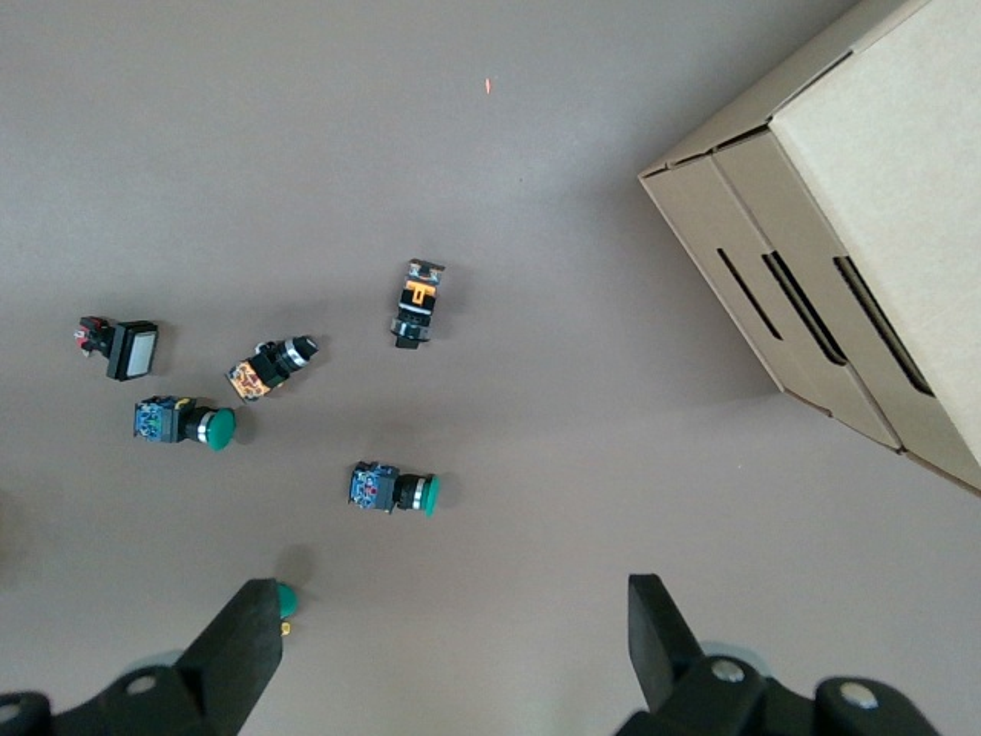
**How should the TCP move vertically in its camera image, up or down, to point straight at the cardboard box located at <857, 230>?**
Up.

**How much do the fingers need to go left or right to get in line with the cardboard box located at <857, 230>?**
Right 180 mm.

**Would moving the gripper 200 mm in its pointing direction leave it still before the cardboard box located at <857, 230>?**
No.

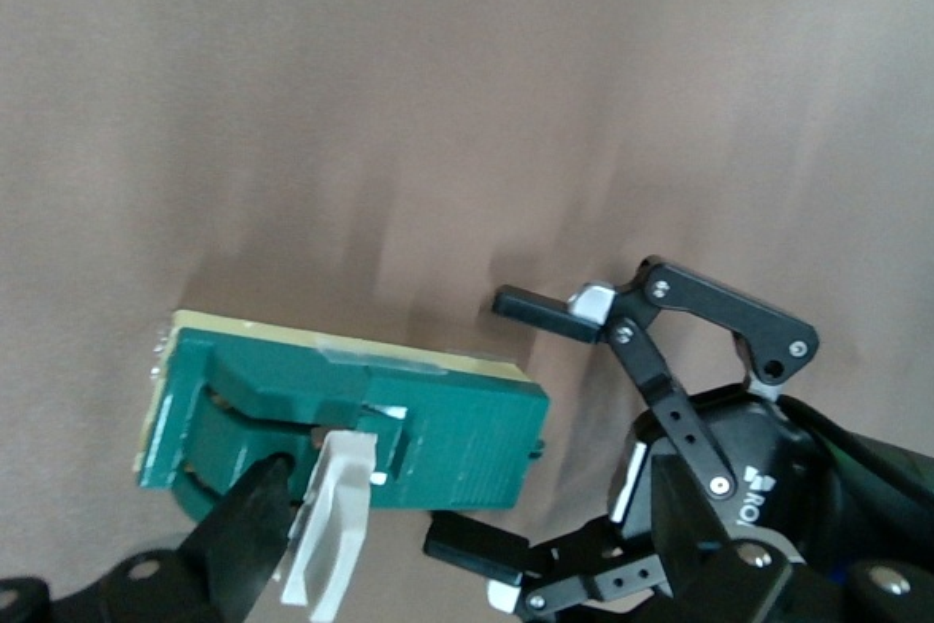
**How much do the fingers need to go left or right to get in line with the lever located at <331, 518>?**
Left 30 mm.

